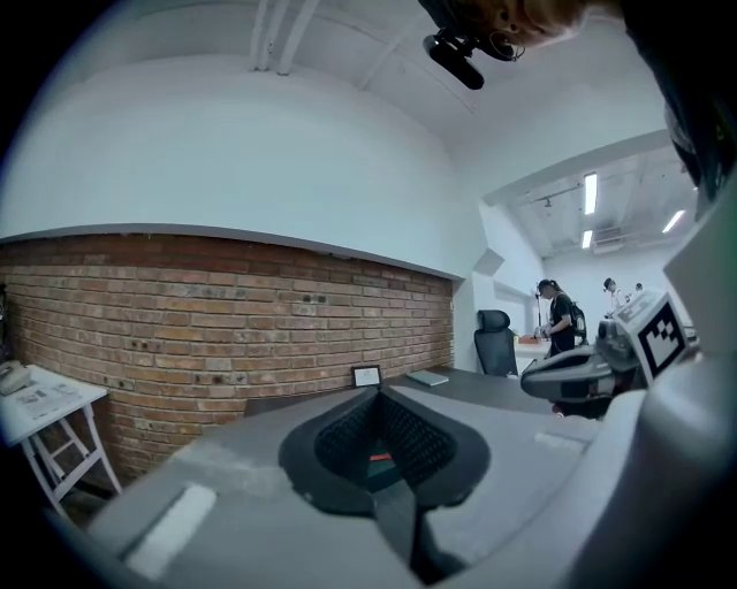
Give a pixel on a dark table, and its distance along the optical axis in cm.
(464, 385), 74.2 cm
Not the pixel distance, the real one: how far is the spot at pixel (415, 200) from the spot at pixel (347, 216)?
About 52.9 cm apart.
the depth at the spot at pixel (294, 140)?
It's roughly 63.7 cm from the lens.
